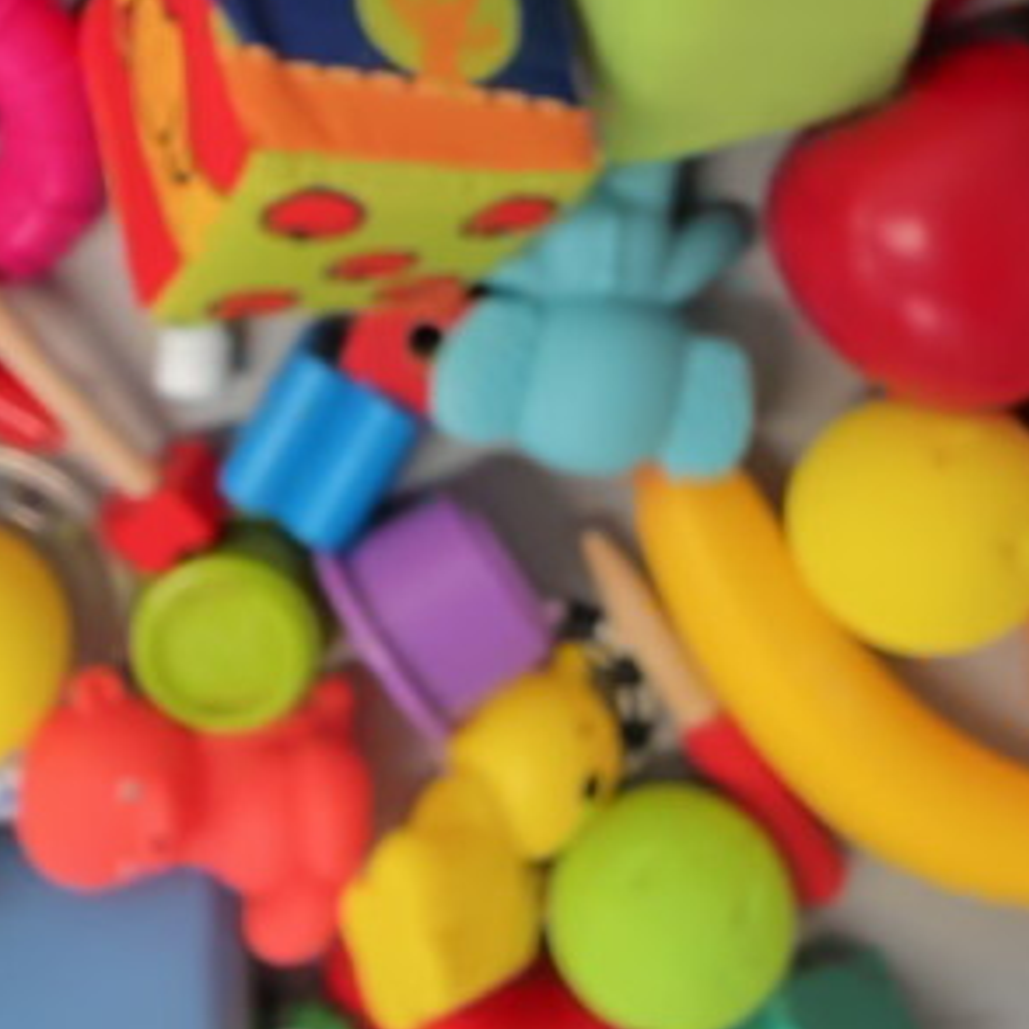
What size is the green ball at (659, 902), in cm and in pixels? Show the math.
Physical span ≈ 5.9 cm
Endpoints: (585, 828), (761, 1004)
Span in the image = √((761 - 585)² + (1004 - 828)²) = 249 px
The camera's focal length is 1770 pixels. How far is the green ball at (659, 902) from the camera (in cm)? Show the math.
Depth = focal length × physical span / span in the image = 1770 × 5.9 / 249 = 41.9 cm
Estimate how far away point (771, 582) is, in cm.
42.7
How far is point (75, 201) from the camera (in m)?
0.423
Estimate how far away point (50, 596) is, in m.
0.434
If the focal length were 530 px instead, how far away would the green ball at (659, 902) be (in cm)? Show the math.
Depth = focal length × physical span / span in the image = 530 × 5.9 / 249 = 12.6 cm
